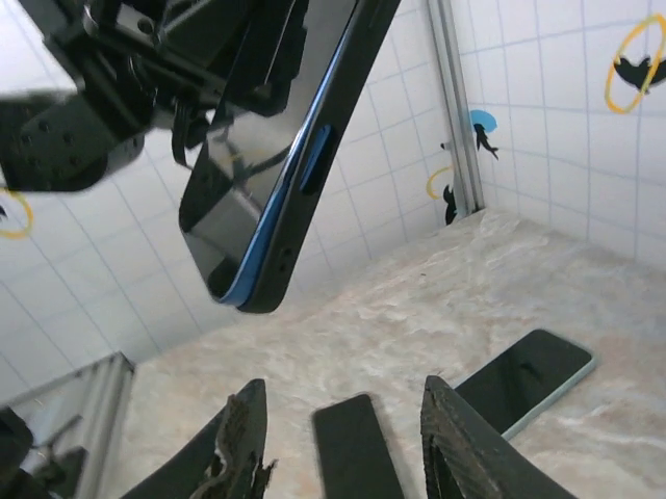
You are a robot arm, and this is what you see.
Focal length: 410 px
Input: How far apart sideways are the gripper tips and the phone at x=542, y=366, and in what direction? Answer in cm.
Output: right: 20.5 centimetres
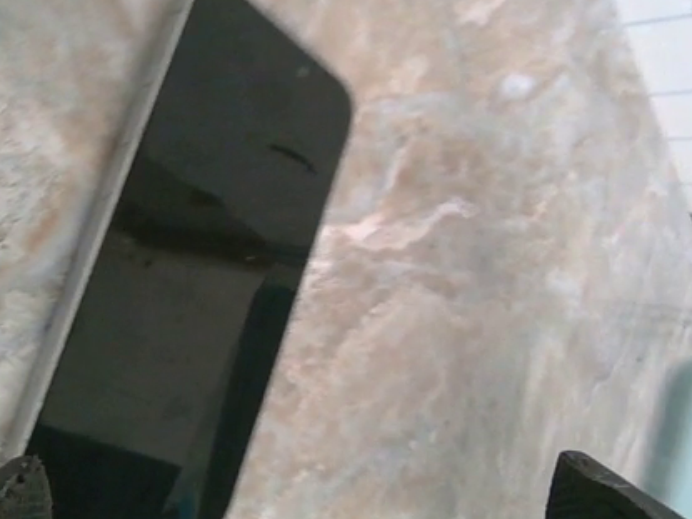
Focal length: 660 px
Input: How far apart sideways are the gripper tips and the dark phone at x=160, y=377, and in what direction? Answer in cm.
Output: left: 3.5 centimetres
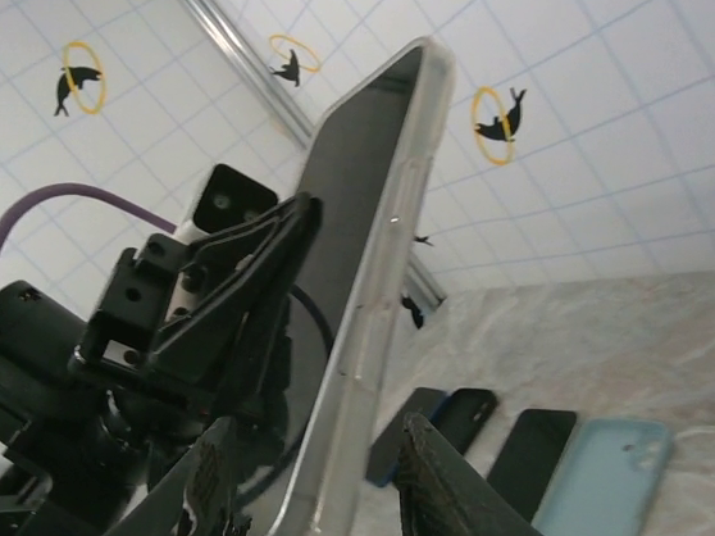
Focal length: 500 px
Input: How far apart sideways are the gripper tips and the phone case at x=593, y=508, and in what direction? Answer in cm.
Output: right: 22.0 centimetres
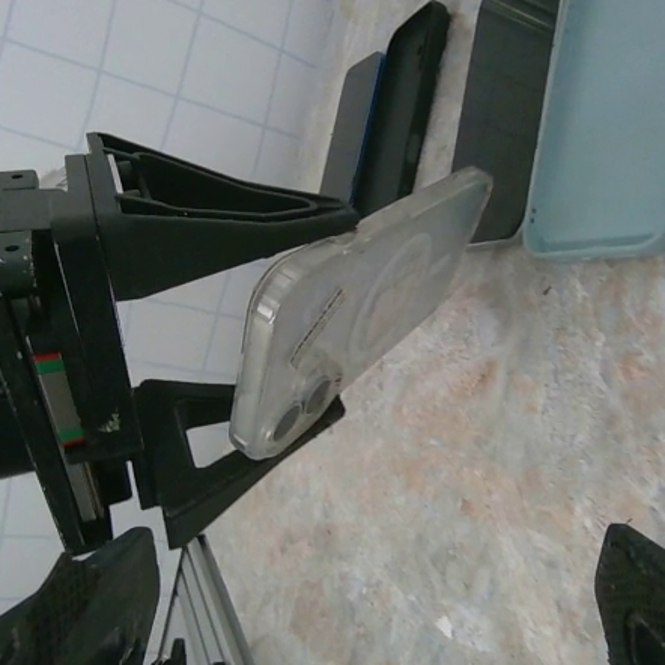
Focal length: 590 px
Input: How far apart sideways are the gripper tips and the dark phone at x=416, y=48, and in what direction? Answer in cm.
Output: right: 2.7 centimetres
